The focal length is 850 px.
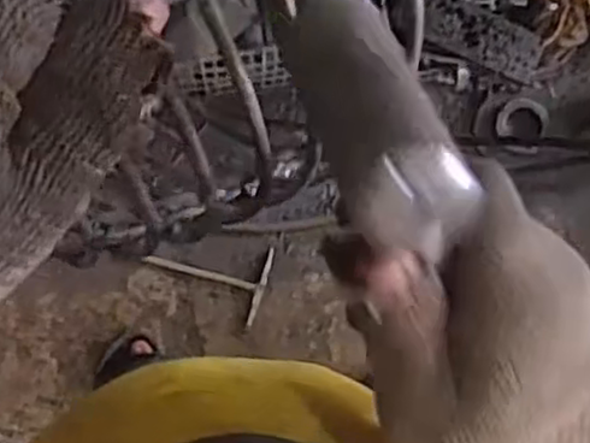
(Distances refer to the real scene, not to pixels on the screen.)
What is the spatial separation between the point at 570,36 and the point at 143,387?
3.343 ft

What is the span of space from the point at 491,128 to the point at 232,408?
3.527 feet

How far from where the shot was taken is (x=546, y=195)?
1.328 metres

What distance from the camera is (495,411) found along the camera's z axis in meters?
0.247

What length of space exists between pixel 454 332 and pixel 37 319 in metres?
1.091

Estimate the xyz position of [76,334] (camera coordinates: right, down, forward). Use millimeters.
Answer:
(-320, 166, 1260)

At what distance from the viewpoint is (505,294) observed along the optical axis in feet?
0.799

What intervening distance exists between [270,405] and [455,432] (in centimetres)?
10.1

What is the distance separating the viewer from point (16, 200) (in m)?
0.216

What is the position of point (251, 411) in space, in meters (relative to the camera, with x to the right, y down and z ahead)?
(-0.017, 0.073, 0.326)

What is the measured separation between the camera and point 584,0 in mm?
1216

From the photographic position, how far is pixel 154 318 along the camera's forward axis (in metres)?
1.257

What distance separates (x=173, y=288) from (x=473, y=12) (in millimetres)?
590

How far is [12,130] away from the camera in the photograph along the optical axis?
0.715 ft

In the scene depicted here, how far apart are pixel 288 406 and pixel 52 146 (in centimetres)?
15.9

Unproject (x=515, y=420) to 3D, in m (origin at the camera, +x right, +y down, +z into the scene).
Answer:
(0.066, 0.059, 0.249)

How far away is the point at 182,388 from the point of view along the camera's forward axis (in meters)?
0.337

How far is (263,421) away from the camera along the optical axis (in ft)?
1.050
